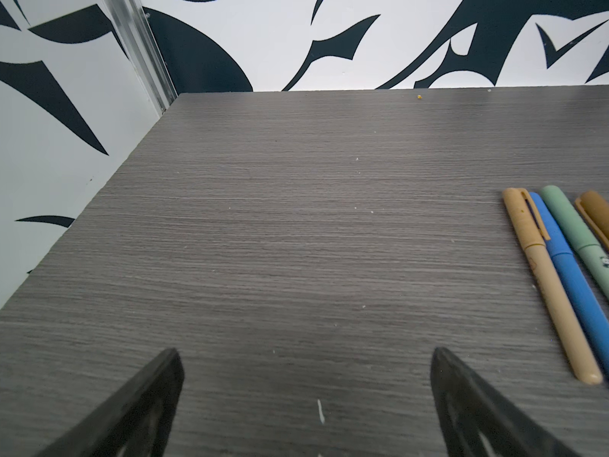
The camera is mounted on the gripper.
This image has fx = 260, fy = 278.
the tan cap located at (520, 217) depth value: 20.1 cm
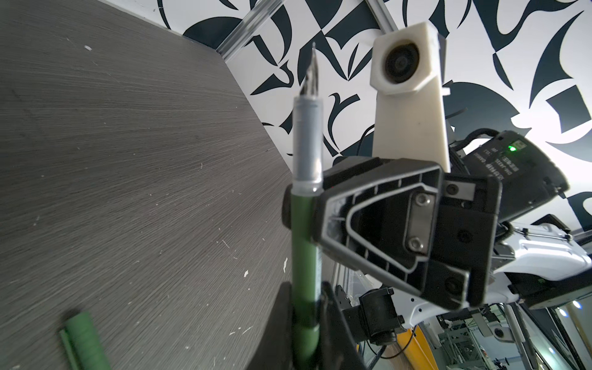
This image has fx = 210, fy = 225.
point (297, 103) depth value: 6.6 cm
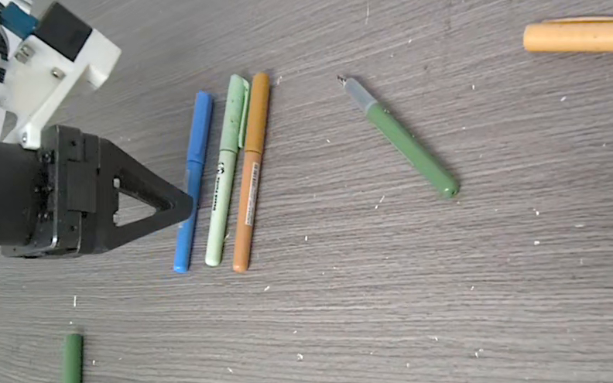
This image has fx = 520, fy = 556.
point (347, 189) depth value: 33.4 cm
